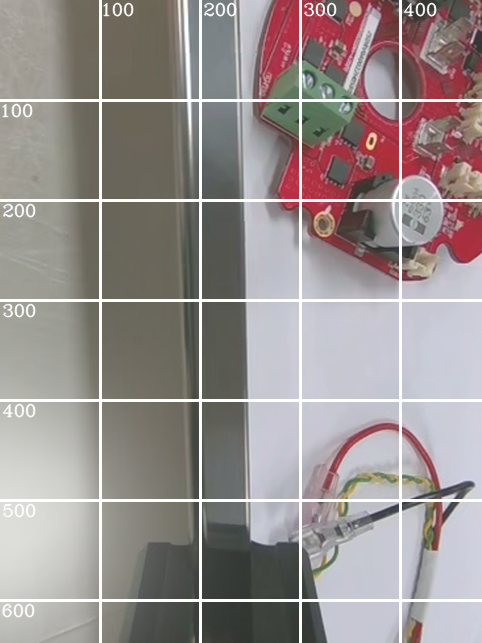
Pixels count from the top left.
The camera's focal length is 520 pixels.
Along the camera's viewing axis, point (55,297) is 11.6 cm out.
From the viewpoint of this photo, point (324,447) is 17.4 cm away.
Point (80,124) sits 11.3 cm from the camera.
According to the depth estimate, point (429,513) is 20.6 cm from the camera.
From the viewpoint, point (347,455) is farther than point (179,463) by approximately 4.1 cm.
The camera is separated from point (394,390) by 18.8 cm.
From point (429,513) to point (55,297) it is 16.7 cm.
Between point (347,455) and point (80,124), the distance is 13.2 cm.
